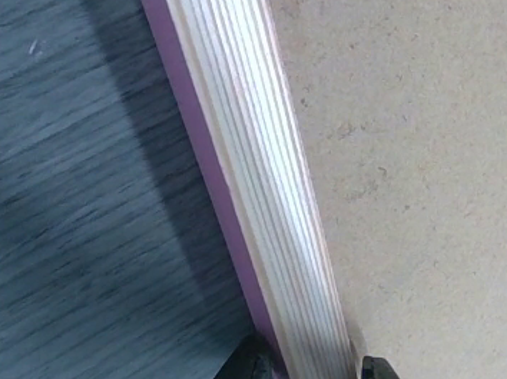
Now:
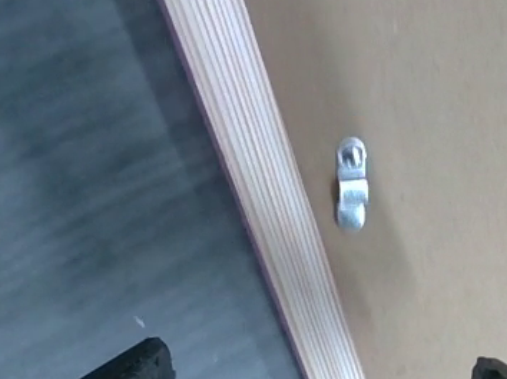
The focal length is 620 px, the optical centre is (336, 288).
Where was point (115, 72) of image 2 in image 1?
out of view
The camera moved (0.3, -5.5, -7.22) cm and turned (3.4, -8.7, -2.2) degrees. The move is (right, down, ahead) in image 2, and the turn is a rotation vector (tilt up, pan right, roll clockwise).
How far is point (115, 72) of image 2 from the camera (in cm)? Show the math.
Same point in image 1: out of view, so can't triangulate
Depth by eye: about 14.0 cm
